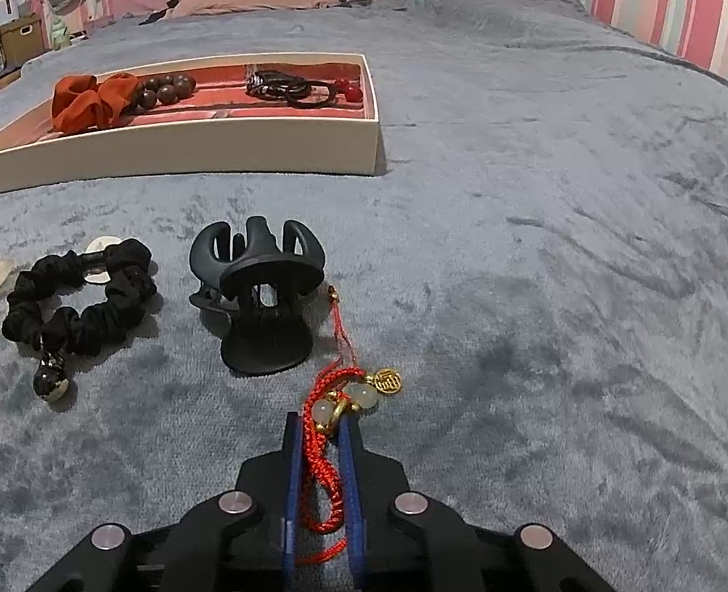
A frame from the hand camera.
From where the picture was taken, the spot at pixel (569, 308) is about 0.168 meters away.
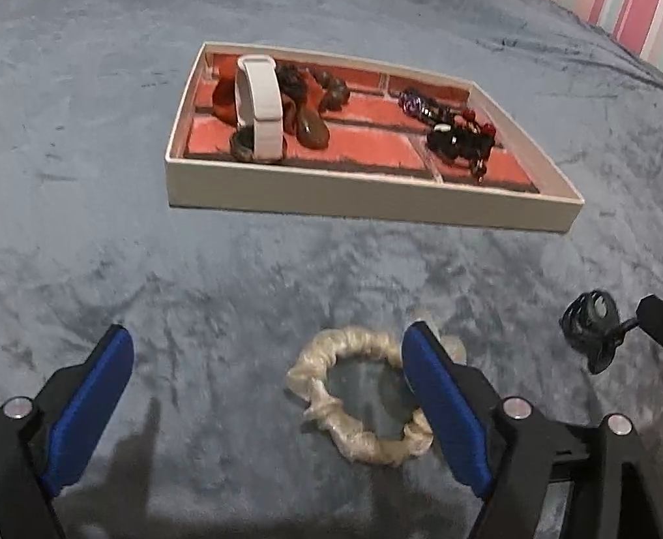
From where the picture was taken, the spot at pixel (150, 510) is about 0.125 meters away.
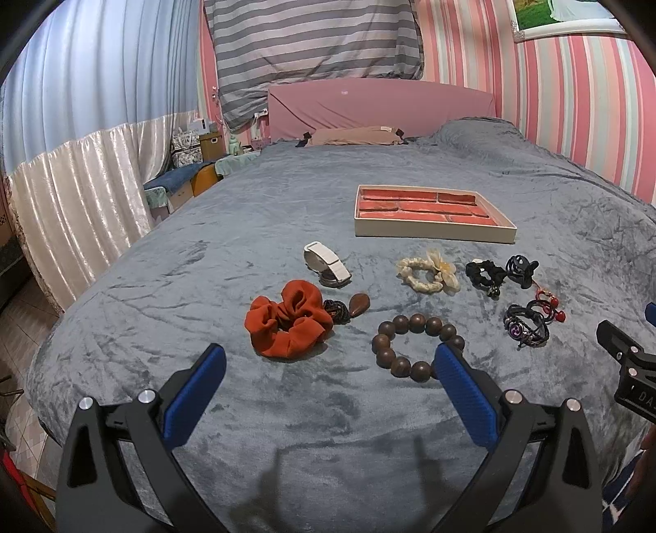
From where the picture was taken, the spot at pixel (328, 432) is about 0.179 meters away.
